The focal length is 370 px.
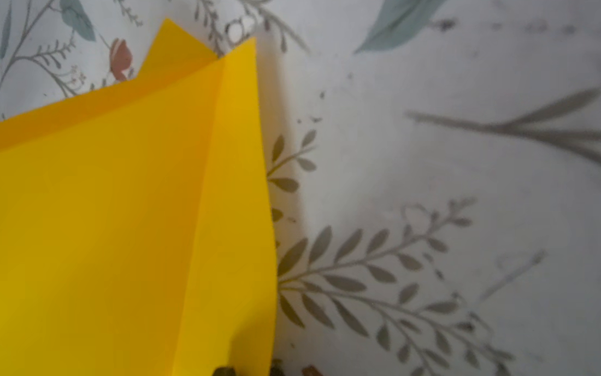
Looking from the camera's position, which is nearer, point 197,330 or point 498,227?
point 498,227

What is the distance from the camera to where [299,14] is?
77 millimetres

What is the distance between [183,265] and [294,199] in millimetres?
38

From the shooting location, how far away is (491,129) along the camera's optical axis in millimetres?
65

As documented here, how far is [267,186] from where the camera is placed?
0.088m

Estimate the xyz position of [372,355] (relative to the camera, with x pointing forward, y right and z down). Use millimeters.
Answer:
(83, 15, 34)

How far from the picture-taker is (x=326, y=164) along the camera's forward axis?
0.080 metres

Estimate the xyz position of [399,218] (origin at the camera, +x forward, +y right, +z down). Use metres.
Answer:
(0.075, 0.019, 0.006)

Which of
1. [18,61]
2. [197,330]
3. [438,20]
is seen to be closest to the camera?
[438,20]

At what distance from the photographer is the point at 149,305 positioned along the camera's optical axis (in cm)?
9.5

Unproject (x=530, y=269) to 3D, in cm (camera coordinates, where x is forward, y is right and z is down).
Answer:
(6.7, 3.7, 1.3)

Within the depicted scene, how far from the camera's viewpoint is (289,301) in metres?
0.091

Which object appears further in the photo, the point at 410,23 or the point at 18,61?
the point at 18,61

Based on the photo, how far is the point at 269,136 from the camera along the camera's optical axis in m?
0.086

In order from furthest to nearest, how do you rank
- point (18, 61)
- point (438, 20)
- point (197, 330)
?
1. point (18, 61)
2. point (197, 330)
3. point (438, 20)

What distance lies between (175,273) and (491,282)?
0.073 m

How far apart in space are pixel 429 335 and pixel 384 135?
3.8 cm

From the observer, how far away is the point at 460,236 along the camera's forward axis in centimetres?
7.1

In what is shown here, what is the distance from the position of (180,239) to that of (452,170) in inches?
2.58

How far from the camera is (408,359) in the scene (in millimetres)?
80

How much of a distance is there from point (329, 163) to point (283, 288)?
32 mm

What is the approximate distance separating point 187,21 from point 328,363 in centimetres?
8.7
